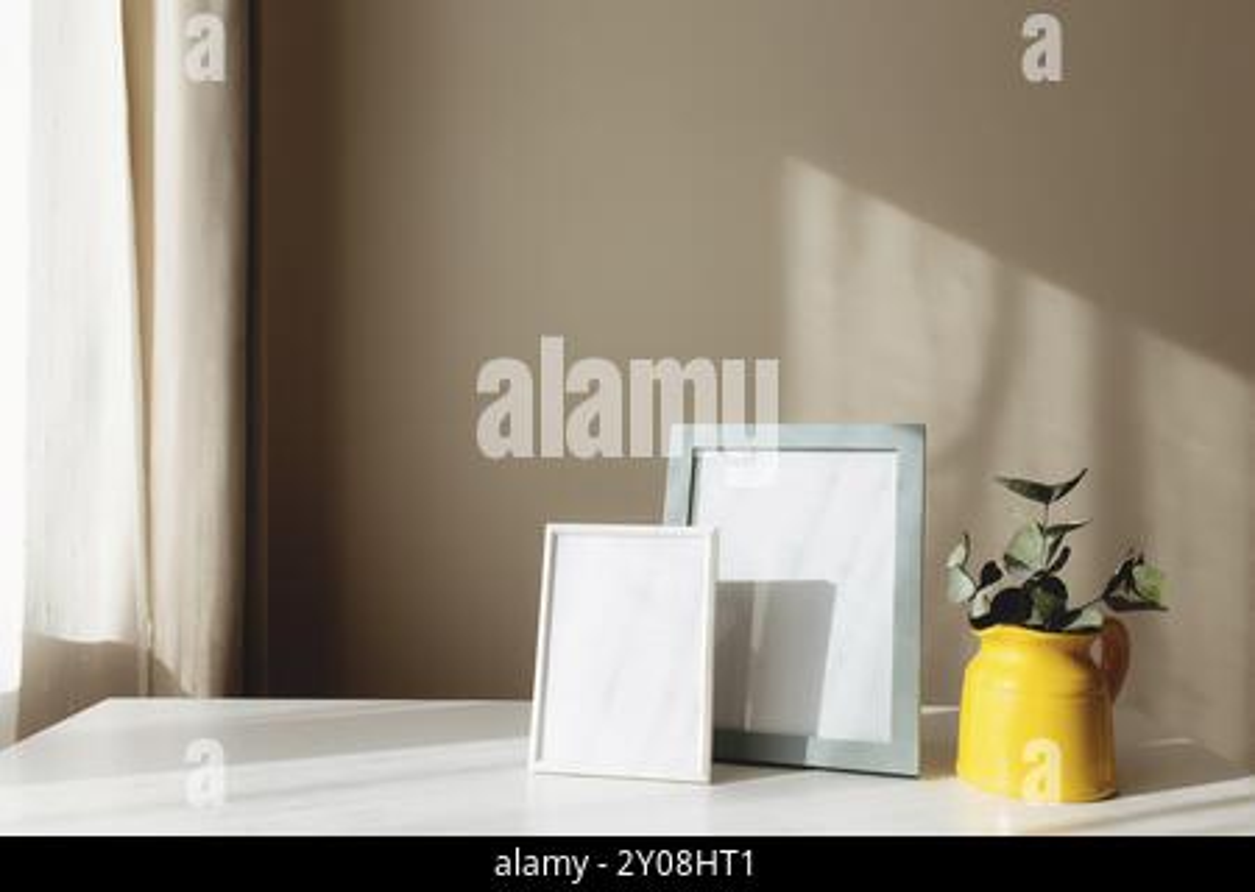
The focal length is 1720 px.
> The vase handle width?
0.02 m
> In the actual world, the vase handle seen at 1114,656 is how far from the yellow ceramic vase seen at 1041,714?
0.15 m
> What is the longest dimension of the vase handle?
0.07 m
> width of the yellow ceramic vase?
0.12 m
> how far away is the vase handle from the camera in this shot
1.39 m
